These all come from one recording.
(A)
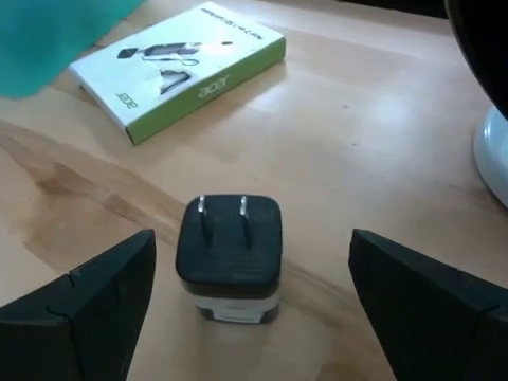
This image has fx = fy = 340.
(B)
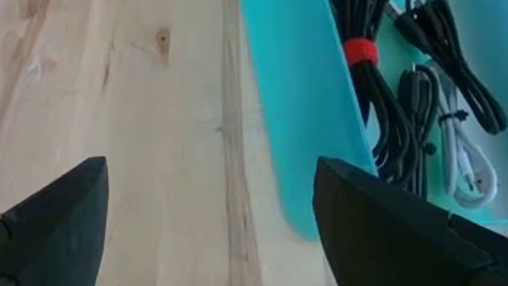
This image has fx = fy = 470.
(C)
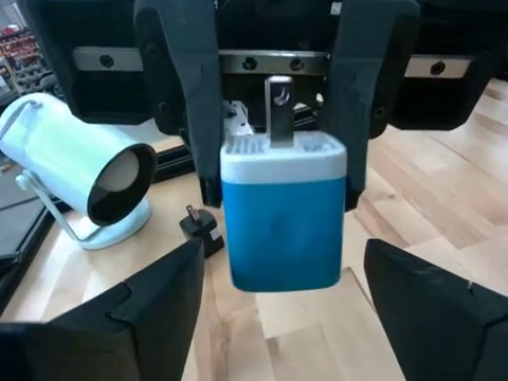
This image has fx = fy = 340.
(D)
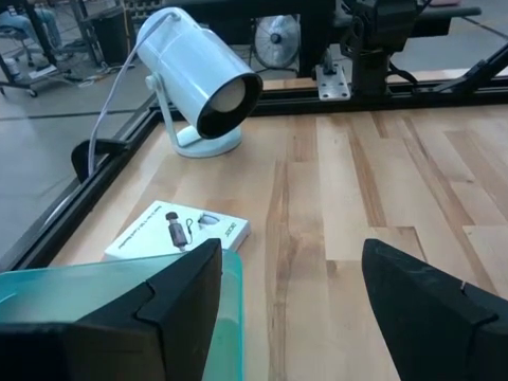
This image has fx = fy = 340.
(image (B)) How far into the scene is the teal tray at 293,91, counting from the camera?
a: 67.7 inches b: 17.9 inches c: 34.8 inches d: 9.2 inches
d: 9.2 inches
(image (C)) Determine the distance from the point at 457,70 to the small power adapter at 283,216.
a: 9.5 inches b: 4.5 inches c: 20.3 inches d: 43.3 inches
b: 4.5 inches
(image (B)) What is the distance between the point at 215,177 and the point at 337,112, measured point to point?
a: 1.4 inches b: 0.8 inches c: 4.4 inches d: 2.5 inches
d: 2.5 inches
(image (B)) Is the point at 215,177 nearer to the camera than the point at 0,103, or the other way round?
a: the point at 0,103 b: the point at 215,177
a: the point at 0,103
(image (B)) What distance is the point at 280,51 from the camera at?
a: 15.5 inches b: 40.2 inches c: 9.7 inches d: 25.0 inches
c: 9.7 inches
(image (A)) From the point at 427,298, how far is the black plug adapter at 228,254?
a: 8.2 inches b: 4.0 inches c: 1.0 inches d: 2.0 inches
d: 2.0 inches
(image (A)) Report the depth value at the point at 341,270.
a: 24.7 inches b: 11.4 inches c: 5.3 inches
c: 5.3 inches
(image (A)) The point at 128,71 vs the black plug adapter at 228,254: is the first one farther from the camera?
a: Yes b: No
a: Yes
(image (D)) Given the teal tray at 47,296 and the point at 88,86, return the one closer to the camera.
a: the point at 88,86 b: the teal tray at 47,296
b: the teal tray at 47,296
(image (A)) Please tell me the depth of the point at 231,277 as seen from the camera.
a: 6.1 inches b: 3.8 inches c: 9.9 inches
b: 3.8 inches
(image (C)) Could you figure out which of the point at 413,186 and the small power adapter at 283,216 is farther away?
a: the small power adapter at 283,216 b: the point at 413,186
b: the point at 413,186
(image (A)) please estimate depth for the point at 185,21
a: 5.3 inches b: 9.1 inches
b: 9.1 inches
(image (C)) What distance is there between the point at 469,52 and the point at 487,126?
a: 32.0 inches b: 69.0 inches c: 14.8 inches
c: 14.8 inches
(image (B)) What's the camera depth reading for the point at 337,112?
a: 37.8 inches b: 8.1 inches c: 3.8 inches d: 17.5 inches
b: 8.1 inches
